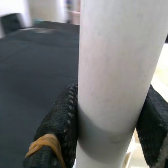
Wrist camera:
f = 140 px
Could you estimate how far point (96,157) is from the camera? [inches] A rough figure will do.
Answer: 3
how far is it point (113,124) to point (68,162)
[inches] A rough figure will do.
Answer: 1
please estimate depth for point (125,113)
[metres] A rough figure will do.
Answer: 0.06
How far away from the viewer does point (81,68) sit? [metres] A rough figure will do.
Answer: 0.06
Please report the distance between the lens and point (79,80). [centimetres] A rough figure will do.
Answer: 6
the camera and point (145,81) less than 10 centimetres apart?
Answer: Yep.
